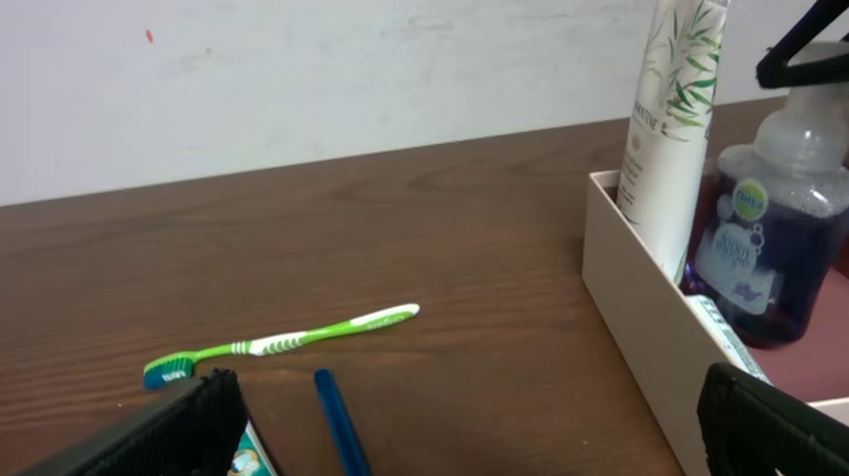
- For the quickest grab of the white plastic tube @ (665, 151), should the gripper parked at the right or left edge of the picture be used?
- Right
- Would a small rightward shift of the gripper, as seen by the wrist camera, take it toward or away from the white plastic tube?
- Toward
